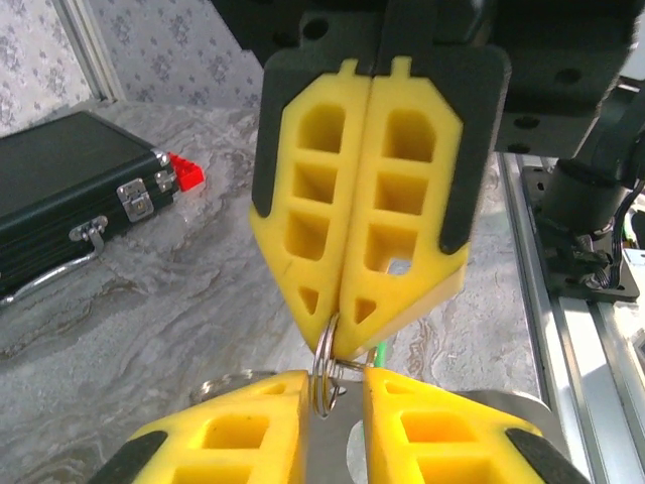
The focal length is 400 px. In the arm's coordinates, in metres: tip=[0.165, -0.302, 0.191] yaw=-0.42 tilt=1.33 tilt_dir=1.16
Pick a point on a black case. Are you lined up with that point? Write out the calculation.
Black case: at (79, 178)
Going straight down, the gripper lands at: (332, 391)
Gap right in the image ≈ -0.246 m
Gap up in the image ≈ 0.276 m
Image right, in the arm's axes = (cos(yaw), sin(yaw)) = (cos(-0.42), sin(-0.42)) = (0.913, -0.408)
Image up, in the arm's axes = (-sin(yaw), cos(yaw)) = (0.408, 0.913)
Move = gap right * image right + gap up * image up = -0.246 * (0.913, -0.408) + 0.276 * (0.408, 0.913) = (-0.112, 0.352) m
Target = tip + move = (0.165, -0.302) + (-0.112, 0.352) = (0.053, 0.050) m
Length of the move = sqrt((-0.112)^2 + 0.352^2) = 0.369 m
Lined up (within 0.02 m)? 0.369 >= 0.02, so no
